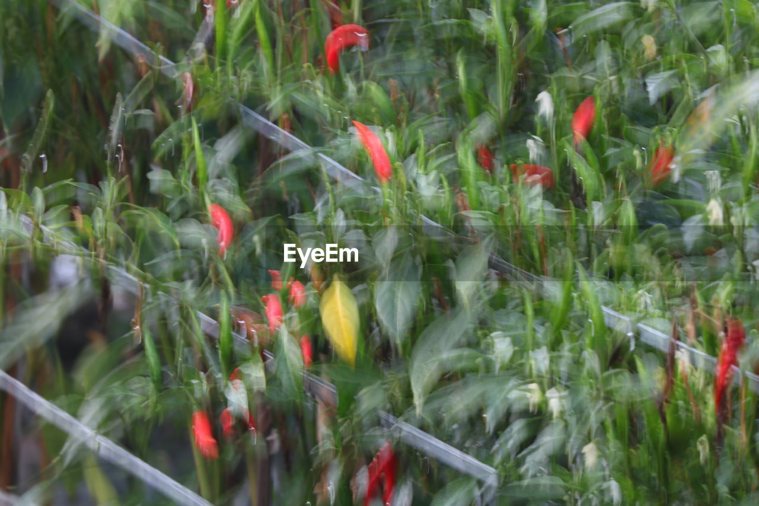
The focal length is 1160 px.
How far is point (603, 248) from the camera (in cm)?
120.7
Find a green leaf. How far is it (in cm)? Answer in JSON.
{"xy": [435, 352], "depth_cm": 112.6}
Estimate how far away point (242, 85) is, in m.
1.289
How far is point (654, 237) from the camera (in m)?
1.214
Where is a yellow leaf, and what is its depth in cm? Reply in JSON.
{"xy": [341, 319], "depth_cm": 111.6}
